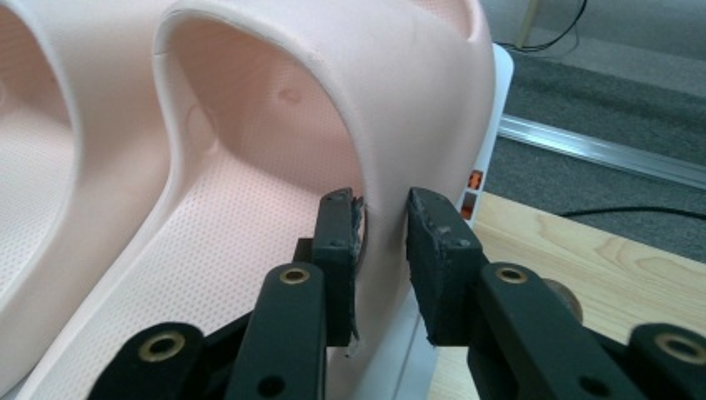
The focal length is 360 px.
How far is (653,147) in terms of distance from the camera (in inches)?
42.02

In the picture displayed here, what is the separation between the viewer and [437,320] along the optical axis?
0.256 ft

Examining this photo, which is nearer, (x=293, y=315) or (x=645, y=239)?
(x=293, y=315)

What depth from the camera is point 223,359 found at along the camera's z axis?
6.3cm

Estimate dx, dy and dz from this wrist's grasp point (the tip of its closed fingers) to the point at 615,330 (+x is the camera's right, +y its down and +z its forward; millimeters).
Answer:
(189, 92, 158)

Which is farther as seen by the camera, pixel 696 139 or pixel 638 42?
pixel 638 42

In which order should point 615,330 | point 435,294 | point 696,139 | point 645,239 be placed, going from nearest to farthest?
point 435,294, point 615,330, point 645,239, point 696,139

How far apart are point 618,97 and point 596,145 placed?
230 millimetres

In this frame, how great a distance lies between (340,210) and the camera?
93mm

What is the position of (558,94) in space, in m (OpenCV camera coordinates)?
(0.692, -0.354, 1.207)

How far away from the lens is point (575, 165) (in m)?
1.07

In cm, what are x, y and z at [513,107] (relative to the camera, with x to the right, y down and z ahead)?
(53.6, -30.6, 119.9)

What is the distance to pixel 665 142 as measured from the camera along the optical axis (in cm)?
107.2

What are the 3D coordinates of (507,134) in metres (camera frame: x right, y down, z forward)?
(0.491, -0.207, 1.145)

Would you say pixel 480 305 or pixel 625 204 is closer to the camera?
pixel 480 305

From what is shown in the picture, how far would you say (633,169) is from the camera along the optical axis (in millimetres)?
1039

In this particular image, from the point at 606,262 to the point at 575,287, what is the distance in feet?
0.12

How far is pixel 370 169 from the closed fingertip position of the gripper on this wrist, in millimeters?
24

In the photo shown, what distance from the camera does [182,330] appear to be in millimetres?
60

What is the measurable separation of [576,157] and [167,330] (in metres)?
1.25

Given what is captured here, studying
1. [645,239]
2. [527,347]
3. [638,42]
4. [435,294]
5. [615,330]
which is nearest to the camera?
[527,347]

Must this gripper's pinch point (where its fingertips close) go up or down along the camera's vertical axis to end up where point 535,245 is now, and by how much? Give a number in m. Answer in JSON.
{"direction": "down", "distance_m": 0.033}

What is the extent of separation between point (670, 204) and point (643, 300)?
37.50 inches

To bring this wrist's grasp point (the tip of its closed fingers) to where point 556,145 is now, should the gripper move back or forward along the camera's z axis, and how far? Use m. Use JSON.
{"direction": "forward", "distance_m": 0.990}

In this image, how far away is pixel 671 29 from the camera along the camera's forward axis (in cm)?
114.9

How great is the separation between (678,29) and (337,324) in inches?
62.69

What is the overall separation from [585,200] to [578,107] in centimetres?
35.4
